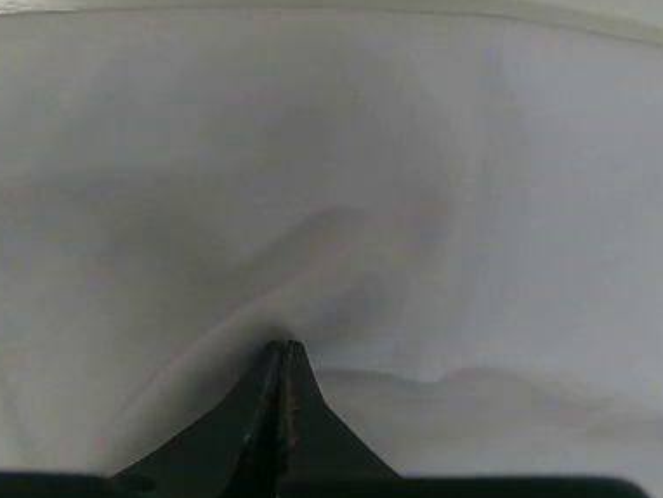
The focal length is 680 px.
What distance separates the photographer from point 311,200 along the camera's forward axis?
141mm

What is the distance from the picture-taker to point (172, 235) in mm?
135

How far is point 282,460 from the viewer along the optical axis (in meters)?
0.08

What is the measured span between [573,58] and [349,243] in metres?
0.06

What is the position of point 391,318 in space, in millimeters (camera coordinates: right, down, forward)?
(14, 16, 156)

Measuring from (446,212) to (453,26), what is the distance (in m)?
0.04

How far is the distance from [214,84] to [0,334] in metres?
0.07

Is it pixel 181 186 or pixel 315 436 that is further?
pixel 181 186

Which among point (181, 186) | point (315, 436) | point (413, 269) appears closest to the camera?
point (315, 436)

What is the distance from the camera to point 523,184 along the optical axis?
153 millimetres

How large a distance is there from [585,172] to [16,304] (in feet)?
0.41

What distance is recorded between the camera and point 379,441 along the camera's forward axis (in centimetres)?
16.7

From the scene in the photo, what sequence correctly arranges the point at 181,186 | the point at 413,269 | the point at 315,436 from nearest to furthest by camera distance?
the point at 315,436
the point at 181,186
the point at 413,269

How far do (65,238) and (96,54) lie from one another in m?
0.04

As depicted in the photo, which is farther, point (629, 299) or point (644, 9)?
point (629, 299)

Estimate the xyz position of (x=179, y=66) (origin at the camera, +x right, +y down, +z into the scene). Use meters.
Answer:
(-0.028, -0.033, 0.125)

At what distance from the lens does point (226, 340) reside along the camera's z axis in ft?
0.48

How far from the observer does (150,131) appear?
5.01 inches

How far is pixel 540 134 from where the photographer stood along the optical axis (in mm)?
150

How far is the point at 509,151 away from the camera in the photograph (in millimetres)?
149

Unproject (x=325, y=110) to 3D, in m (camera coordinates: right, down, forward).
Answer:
(-0.001, -0.027, 0.135)

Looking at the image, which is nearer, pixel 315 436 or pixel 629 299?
pixel 315 436
